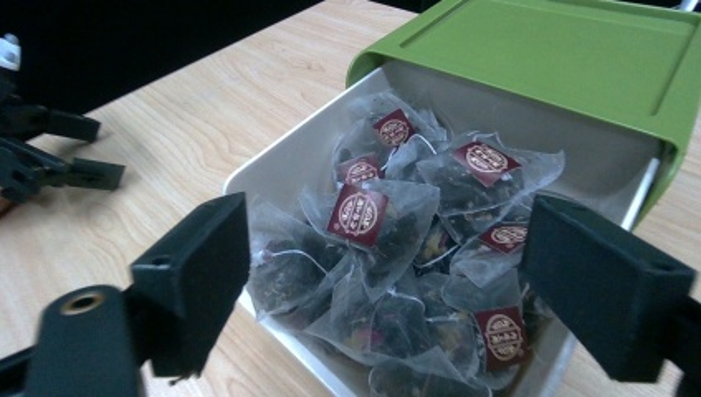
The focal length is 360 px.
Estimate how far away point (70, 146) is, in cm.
37.2
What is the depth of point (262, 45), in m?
0.49
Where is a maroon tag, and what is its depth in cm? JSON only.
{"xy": [485, 161], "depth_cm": 13.9}
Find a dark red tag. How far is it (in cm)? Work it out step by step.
Location: (395, 128)
Endpoints: (381, 138), (407, 121)
Size in pixels = √((407 − 381)² + (138 − 121)²) = 31 px
Real size ≈ 1.6 cm
Distance = focal length × real size / size in pixels = 360 × 1.6 / 31 = 18.6 cm
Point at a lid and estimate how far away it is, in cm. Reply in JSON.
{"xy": [599, 58], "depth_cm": 17.2}
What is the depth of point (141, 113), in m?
0.40
